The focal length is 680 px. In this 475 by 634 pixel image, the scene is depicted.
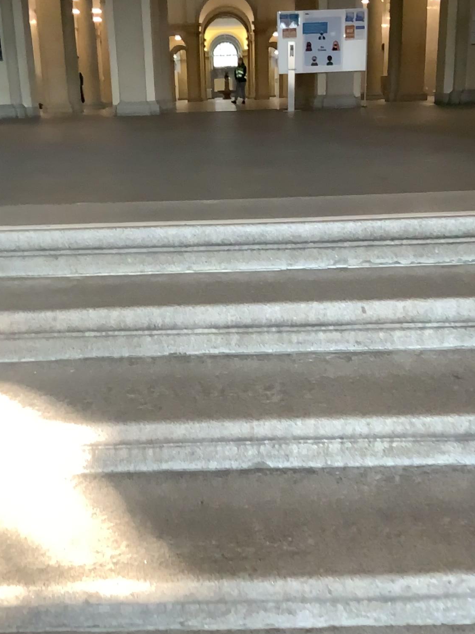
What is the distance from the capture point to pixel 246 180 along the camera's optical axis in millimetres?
2735

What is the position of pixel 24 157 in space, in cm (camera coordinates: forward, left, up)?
(370, 119, 88)

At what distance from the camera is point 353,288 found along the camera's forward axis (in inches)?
69.7

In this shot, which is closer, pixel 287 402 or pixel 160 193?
pixel 287 402

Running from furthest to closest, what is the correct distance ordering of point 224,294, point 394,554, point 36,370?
point 224,294 → point 36,370 → point 394,554

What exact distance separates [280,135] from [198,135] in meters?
0.55

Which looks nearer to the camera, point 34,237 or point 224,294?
point 224,294

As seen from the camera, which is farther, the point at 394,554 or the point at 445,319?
the point at 445,319

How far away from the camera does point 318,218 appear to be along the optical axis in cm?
196

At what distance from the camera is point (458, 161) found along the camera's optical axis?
3100 millimetres

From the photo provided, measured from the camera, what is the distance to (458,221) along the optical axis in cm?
195

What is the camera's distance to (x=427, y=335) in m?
1.72

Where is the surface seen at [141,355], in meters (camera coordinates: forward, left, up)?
(1.72, 0.24, -0.10)

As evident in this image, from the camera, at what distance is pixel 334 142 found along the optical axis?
13.1 feet

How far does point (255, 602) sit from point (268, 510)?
0.18 m

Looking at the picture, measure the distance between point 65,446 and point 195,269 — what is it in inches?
25.3

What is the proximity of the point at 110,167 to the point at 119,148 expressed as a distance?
2.64 ft

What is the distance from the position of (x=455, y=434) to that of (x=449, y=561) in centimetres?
30

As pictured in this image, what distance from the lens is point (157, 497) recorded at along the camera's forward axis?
141 cm

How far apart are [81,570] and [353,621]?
1.64 ft

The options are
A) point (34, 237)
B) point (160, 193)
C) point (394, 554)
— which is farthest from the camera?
point (160, 193)

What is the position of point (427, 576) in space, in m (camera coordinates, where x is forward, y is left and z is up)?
(1.23, -0.33, -0.46)

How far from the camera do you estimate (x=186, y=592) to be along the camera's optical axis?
46.9 inches
